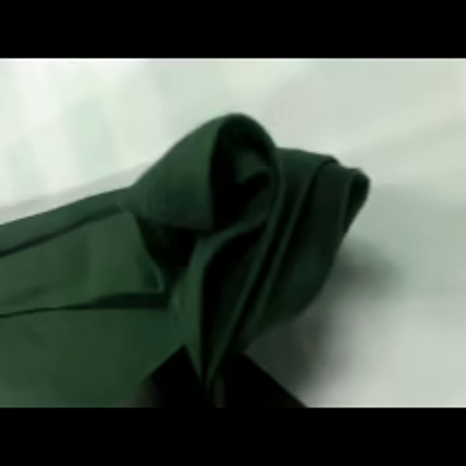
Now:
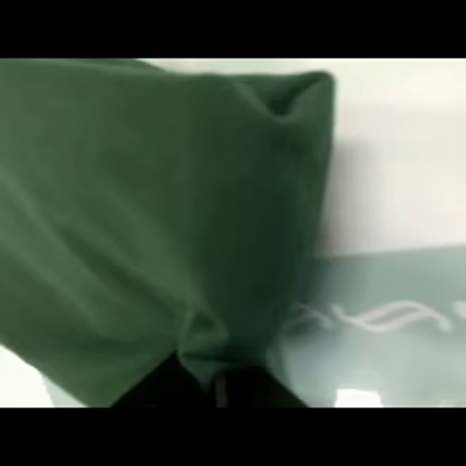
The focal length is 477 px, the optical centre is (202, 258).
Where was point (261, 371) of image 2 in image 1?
on the gripper
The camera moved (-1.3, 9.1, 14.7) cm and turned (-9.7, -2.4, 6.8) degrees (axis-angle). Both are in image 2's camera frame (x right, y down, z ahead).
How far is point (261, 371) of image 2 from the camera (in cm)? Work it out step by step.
In image 1: it moves with the camera, so can't triangulate
Depth by eye ≈ 15.7 cm
